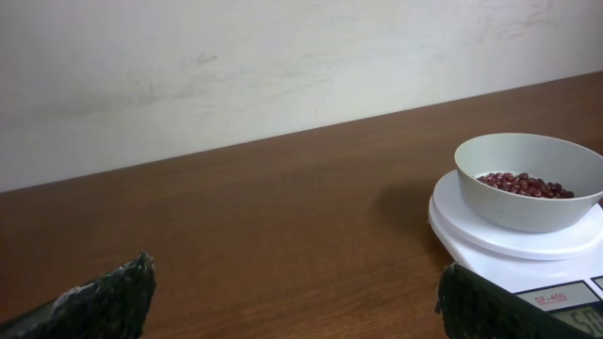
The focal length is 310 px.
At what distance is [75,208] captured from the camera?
492mm

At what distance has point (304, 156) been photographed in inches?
21.08

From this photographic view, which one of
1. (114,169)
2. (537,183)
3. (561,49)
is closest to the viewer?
(537,183)

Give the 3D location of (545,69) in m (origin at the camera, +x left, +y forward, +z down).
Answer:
(-0.531, 0.662, -0.221)

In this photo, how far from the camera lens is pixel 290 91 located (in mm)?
594

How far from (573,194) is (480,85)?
447mm

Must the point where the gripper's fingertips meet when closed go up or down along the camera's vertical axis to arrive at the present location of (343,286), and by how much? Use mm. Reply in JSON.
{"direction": "down", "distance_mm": 79}

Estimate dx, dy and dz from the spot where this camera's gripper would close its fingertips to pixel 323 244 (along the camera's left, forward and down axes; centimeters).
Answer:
(-2.5, 25.1, 5.0)

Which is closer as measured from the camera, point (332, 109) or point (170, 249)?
point (170, 249)

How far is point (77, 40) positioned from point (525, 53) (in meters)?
0.850

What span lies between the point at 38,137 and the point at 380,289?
0.643m

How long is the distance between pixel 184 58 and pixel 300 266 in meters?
0.421

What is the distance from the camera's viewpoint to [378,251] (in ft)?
1.068

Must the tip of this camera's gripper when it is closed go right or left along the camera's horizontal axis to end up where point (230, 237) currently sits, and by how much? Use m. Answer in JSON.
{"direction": "left", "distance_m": 0.088}

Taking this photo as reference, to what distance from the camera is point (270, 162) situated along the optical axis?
21.10 inches

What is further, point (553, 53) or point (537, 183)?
point (553, 53)

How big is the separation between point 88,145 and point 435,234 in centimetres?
61.6

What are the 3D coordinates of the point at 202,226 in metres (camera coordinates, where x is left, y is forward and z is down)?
(0.133, 0.406, 0.075)

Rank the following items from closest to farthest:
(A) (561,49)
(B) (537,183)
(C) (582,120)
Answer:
(B) (537,183), (C) (582,120), (A) (561,49)

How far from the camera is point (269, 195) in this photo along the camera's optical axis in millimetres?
448

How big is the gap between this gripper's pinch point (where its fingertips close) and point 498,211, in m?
0.241

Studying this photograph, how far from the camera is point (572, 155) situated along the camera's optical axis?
0.949ft

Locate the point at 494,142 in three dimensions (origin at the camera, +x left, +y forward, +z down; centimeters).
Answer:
(-20.8, 33.0, -3.0)

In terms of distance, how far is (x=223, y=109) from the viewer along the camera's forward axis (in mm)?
588

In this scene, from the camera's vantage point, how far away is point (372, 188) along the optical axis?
426mm

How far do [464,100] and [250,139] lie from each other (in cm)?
46.4
